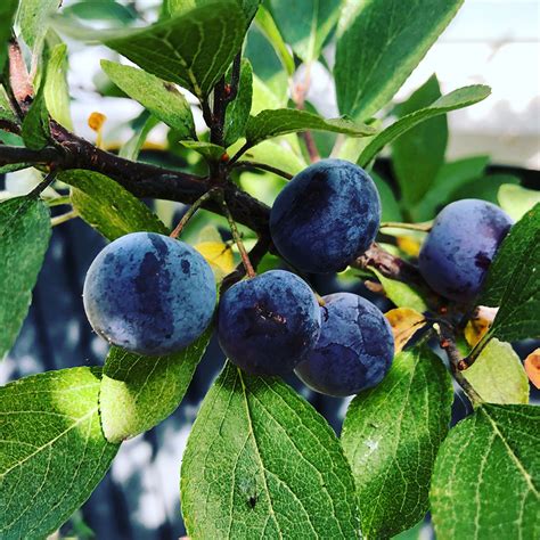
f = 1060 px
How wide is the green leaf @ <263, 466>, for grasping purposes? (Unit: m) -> 0.035 meters
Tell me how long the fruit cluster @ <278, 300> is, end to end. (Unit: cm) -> 7.9 centimeters
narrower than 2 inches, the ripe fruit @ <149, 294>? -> yep
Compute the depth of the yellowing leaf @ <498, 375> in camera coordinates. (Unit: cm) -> 24.6 centimeters
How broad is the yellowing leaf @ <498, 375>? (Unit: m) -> 0.015 meters
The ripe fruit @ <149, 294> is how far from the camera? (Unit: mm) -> 184 millimeters
